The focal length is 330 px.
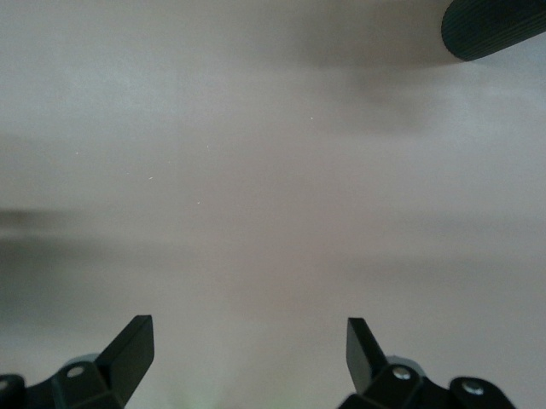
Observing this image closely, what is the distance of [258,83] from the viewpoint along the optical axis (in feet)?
1.687

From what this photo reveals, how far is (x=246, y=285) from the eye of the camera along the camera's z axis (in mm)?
586

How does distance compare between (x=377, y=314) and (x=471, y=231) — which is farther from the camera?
(x=377, y=314)

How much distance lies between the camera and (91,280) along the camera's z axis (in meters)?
0.598

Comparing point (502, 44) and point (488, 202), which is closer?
point (502, 44)

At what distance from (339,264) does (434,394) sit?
47.4cm

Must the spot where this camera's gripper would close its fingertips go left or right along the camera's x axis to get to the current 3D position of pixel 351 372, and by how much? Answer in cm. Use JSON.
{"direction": "right", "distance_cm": 4.2}

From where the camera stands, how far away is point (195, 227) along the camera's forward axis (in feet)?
1.863

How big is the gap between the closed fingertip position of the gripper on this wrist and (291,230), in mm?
399

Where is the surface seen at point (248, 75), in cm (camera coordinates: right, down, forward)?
(-4.1, -20.3, 51.2)

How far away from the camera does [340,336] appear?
0.598 meters

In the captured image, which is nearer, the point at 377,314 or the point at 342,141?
the point at 342,141

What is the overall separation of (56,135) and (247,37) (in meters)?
0.353

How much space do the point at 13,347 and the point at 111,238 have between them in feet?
1.029

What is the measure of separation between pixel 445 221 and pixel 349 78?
0.281 meters

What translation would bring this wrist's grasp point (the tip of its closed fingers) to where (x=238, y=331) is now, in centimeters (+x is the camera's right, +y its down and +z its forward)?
(-5.7, 17.1, 44.1)

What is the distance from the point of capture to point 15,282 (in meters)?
0.605

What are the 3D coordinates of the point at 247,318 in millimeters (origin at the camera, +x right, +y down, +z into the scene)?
(-50, 205, 599)

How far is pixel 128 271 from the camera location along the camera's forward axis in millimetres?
590

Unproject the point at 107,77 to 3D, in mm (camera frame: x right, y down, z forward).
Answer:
(-267, -204, 522)

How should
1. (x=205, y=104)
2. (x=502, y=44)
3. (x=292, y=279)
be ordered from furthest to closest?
1. (x=292, y=279)
2. (x=205, y=104)
3. (x=502, y=44)

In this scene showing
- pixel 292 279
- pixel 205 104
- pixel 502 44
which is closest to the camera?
pixel 502 44

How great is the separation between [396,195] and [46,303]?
2.171 feet

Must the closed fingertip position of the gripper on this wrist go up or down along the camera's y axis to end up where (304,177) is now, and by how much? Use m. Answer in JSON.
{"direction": "up", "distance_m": 0.106}

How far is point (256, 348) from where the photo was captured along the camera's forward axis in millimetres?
612

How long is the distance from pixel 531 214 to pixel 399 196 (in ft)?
0.719

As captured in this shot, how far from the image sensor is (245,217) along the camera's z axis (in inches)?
22.05
